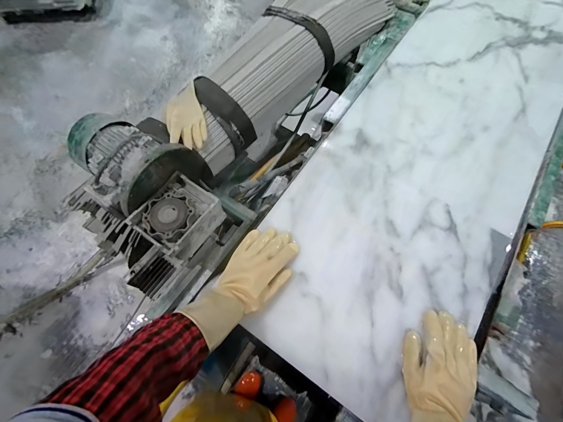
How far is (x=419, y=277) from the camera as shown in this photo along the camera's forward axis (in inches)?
21.32

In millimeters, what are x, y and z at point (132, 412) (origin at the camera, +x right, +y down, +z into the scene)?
(-135, 183, 248)

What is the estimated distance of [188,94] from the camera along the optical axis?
2.607 feet

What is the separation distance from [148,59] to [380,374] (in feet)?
6.881

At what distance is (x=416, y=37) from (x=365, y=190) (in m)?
0.557

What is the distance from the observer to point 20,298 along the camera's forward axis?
1.205 m

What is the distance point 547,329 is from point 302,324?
1342mm

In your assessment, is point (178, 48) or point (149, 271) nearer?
point (149, 271)

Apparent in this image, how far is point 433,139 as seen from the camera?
0.664 metres

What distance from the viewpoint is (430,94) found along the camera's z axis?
0.715m

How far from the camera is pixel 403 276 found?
54.1 centimetres

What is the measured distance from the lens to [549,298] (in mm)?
1238

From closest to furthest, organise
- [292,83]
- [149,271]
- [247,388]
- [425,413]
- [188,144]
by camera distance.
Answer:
1. [425,413]
2. [149,271]
3. [188,144]
4. [292,83]
5. [247,388]

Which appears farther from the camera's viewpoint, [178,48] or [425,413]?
[178,48]

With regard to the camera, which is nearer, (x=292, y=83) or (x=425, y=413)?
(x=425, y=413)

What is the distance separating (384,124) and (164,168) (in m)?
0.531

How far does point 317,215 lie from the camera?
1.955ft

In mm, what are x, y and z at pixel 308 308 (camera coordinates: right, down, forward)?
(51, 188, 523)

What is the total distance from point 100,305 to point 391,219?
1.312 meters

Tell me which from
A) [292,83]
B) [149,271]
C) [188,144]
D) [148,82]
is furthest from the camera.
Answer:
[148,82]

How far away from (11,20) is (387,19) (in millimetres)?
2446

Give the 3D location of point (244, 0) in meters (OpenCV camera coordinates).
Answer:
(-0.272, -1.538, 1.987)

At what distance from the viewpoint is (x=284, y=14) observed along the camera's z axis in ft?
2.898
